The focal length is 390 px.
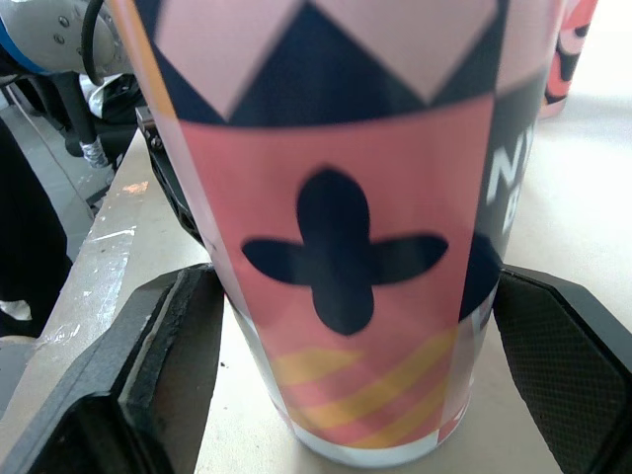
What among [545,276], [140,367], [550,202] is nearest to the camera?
[140,367]

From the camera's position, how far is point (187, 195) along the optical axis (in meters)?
0.065

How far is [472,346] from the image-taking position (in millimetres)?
80

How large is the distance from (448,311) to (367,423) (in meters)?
0.034

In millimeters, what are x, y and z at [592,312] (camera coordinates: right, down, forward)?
(48, 13, 66)

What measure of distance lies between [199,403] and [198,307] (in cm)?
1.9

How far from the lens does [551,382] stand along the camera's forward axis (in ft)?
0.235

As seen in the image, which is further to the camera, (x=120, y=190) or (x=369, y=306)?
(x=120, y=190)

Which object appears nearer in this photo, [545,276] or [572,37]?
[545,276]

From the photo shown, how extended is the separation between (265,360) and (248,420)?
3.8 cm

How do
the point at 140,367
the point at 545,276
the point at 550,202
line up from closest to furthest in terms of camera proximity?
1. the point at 140,367
2. the point at 545,276
3. the point at 550,202

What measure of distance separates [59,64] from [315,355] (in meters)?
0.253

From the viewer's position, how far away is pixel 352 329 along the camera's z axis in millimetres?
66

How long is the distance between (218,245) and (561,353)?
0.208 feet

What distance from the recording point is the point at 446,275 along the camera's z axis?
6.2 cm

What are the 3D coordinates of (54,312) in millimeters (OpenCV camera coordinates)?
(-103, 29, 150)

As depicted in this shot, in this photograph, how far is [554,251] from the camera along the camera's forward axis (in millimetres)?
151

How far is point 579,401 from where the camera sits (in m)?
0.065

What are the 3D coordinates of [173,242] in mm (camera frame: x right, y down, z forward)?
(-67, 2, 180)

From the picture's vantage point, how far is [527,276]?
8.0 cm

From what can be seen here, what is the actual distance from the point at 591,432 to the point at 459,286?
3.1 centimetres

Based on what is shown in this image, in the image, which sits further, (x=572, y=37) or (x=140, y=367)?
(x=572, y=37)

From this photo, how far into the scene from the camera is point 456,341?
7.3 centimetres
